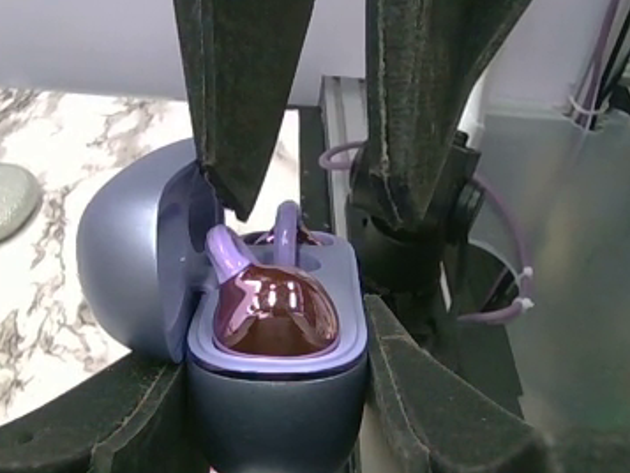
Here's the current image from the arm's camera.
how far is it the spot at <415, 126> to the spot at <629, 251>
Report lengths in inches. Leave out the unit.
23.2
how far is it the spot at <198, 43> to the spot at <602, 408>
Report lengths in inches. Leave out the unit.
18.4
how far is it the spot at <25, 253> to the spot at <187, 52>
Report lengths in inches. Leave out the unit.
18.8
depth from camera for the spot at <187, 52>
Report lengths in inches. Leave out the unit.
4.3
